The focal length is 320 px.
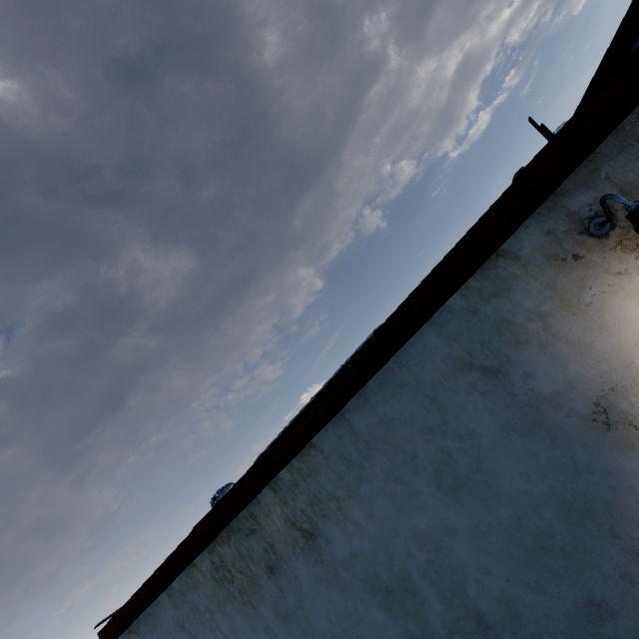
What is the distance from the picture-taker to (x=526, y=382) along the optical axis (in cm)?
249

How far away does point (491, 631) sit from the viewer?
264 cm

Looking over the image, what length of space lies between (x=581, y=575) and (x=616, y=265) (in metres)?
2.29

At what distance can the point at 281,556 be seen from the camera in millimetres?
3512

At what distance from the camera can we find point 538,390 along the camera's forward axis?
2.46 metres

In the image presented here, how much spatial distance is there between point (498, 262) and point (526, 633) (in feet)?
9.69

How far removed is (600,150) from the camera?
227 cm

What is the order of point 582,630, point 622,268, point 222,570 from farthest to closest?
1. point 222,570
2. point 582,630
3. point 622,268

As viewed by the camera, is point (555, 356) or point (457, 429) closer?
point (555, 356)

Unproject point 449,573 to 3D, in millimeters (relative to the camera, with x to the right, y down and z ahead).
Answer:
(1128, 2200, 2766)

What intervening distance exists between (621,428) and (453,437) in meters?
1.12

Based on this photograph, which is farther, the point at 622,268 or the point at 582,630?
the point at 582,630

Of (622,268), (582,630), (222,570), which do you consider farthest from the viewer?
(222,570)

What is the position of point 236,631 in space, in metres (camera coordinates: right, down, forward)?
(-0.99, 3.72, 3.81)

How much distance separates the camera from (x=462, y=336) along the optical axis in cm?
268

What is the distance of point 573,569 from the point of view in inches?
94.1

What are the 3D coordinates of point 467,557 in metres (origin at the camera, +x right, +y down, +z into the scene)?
(1.25, 2.01, 2.70)

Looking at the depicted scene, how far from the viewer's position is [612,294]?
226 centimetres

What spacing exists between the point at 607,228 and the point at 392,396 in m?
2.04

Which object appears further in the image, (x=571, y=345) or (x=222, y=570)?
(x=222, y=570)

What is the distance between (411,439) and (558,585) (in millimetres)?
1437

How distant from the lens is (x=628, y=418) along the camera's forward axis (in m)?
2.24

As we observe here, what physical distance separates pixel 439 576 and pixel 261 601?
214 cm
